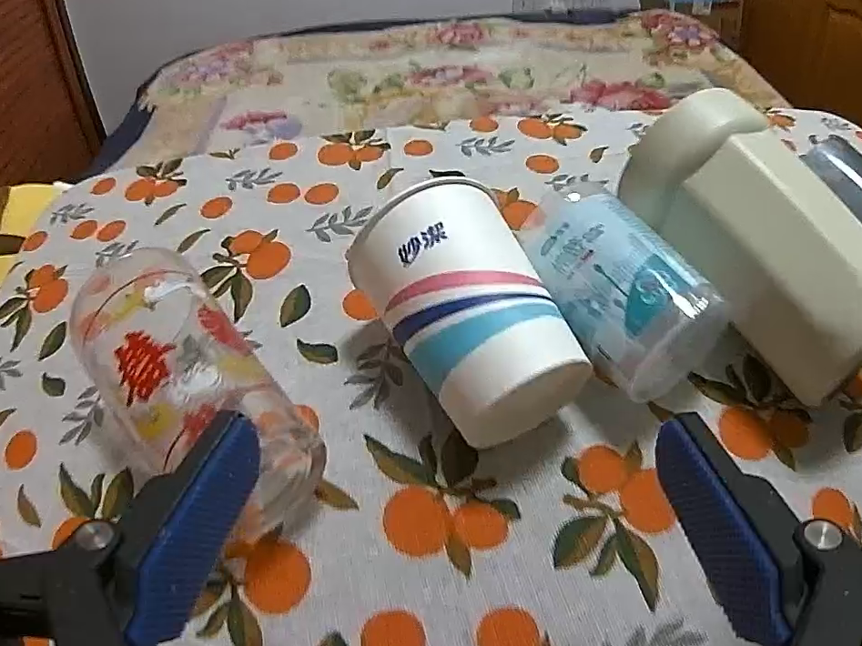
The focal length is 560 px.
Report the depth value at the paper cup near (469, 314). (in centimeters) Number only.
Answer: 18
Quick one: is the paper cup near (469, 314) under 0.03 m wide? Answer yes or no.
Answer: no
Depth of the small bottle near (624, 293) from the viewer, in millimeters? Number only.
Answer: 195
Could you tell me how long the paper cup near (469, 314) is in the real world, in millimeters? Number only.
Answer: 100
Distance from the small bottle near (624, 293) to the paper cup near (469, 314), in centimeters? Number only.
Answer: 6
